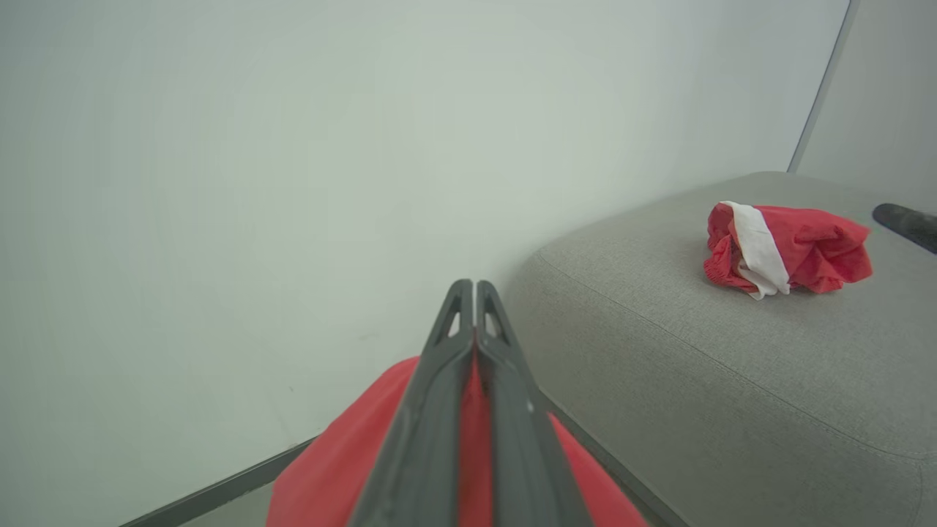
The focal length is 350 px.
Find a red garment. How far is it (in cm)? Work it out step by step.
Location: (782, 247)
Endpoints: (785, 294), (793, 208)
Span in the image = sqrt((793 - 785)**2 + (294 - 208)**2) = 86 px
Actual span ~ 10.5 cm
Depth = focal length * actual span / span in the image = 350 * 10.5 / 86 = 42.7 cm
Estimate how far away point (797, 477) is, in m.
0.336
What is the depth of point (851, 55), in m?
0.960
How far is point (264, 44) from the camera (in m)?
0.344
